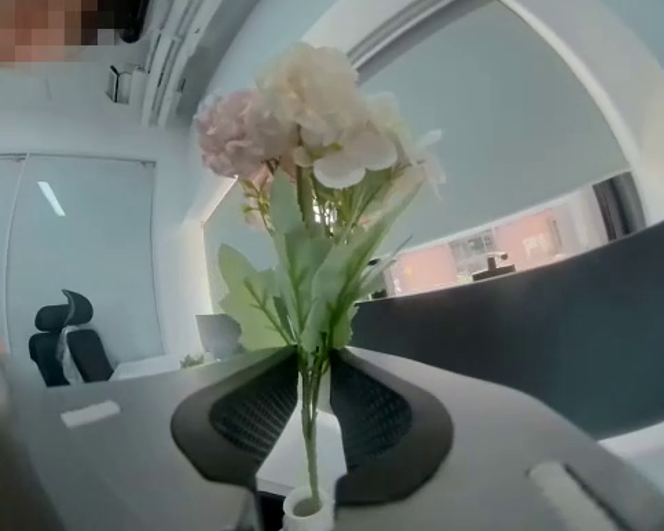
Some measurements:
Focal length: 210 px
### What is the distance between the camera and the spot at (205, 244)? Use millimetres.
1473

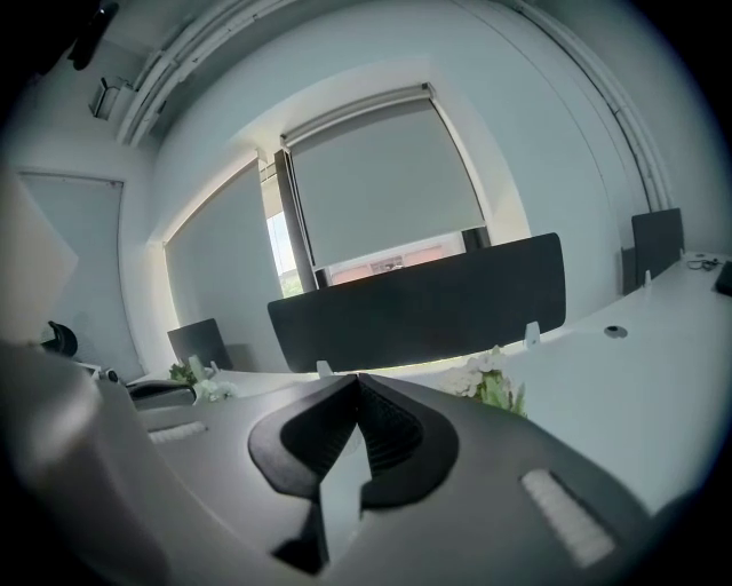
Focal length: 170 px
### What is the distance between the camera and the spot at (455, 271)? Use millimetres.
335

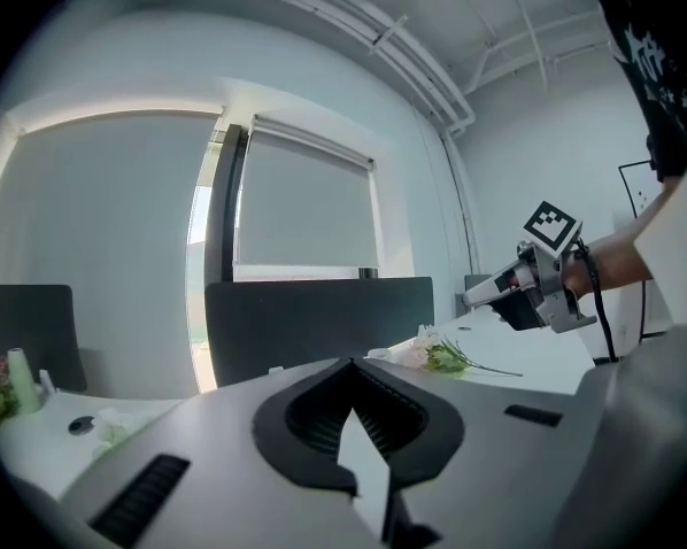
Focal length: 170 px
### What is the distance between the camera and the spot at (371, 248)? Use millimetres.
899

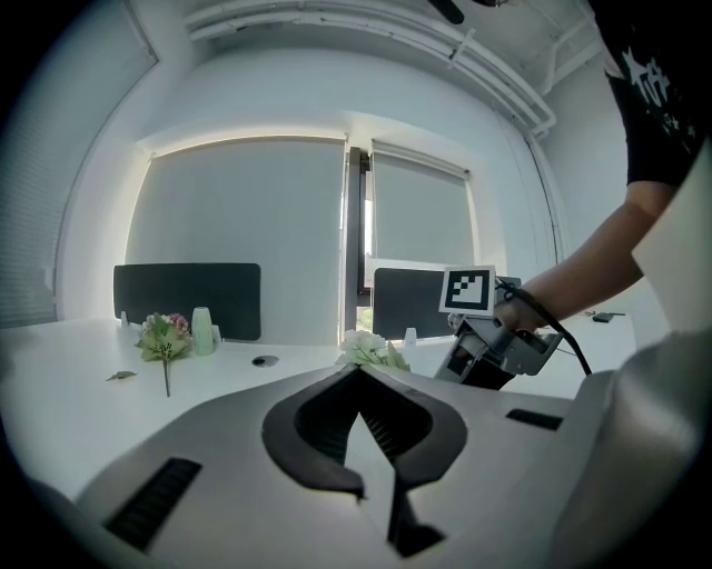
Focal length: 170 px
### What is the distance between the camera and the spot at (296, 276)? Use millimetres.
648

